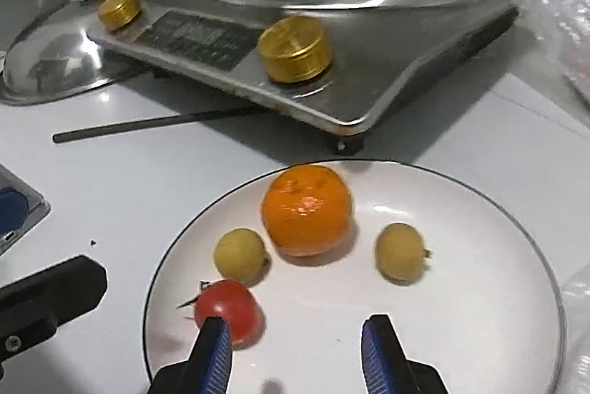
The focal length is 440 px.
Input: Tell me the width of the orange at pixel [307, 206] in the real world. I need it in centimeters. Use a full sentence.
Output: The estimated width of the orange at pixel [307, 206] is 4.2 cm.
Input: Compute the depth of the small yellow fruit at pixel [239, 251] in camera coordinates. I need it in centimeters. Use a full sentence.
Output: The small yellow fruit at pixel [239, 251] appears at a camera distance of 20.2 cm.
Input: what is distance between the orange at pixel [307, 206] and the small yellow fruit at pixel [239, 251]
I need it in centimeters. Use a full sentence.
Output: The distance from the orange at pixel [307, 206] to the small yellow fruit at pixel [239, 251] is 3.8 cm.
